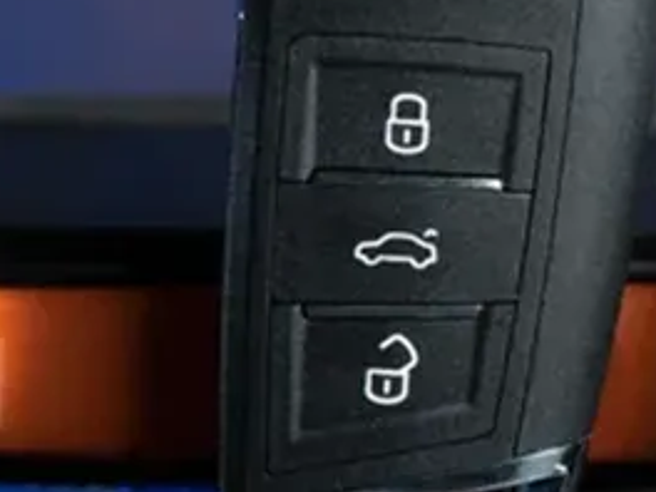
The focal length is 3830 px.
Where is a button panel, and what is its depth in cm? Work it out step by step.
Pixel: (398, 242)
Edges: (354, 460), (433, 43)
Apparent size = √((433 - 354)² + (460 - 43)²) = 424 px
True size ≈ 4.6 cm
Distance = focal length · true size / apparent size = 3830 · 4.6 / 424 = 41.6 cm
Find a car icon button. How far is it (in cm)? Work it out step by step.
Pixel: (398, 244)
Edges: (274, 244), (523, 242)
Apparent size = √((523 - 274)² + (244 - 242)²) = 249 px
True size ≈ 2.7 cm
Distance = focal length · true size / apparent size = 3830 · 2.7 / 249 = 41.5 cm
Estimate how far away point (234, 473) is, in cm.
41.4
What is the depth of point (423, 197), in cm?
41.0
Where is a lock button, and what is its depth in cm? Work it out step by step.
Pixel: (413, 110)
Edges: (291, 105), (537, 115)
Apparent size = √((537 - 291)² + (115 - 105)²) = 246 px
True size ≈ 2.6 cm
Distance = focal length · true size / apparent size = 3830 · 2.6 / 246 = 40.5 cm
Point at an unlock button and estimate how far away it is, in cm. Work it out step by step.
Pixel: (386, 378)
Edges: (277, 398), (505, 356)
Apparent size = √((505 - 277)² + (398 - 356)²) = 232 px
True size ≈ 2.5 cm
Distance = focal length · true size / apparent size = 3830 · 2.5 / 232 = 41.3 cm
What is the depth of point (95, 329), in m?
0.430
